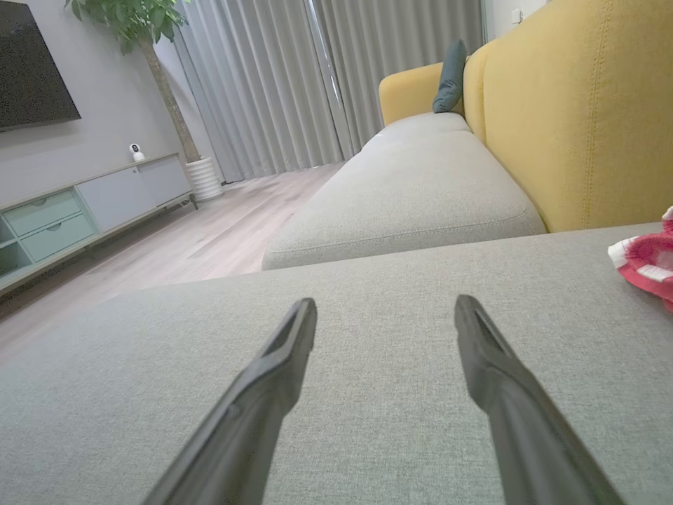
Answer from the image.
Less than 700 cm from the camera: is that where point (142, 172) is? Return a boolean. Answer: true
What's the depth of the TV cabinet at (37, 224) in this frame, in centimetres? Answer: Its depth is about 205.7 cm.
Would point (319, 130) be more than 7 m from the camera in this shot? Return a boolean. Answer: false
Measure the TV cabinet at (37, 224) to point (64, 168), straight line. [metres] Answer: Estimated: 0.704 m.
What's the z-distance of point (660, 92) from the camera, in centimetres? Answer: Depth: 38.2 cm.
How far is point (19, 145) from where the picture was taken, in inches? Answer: Point (19, 145) sits about 91.7 in away.
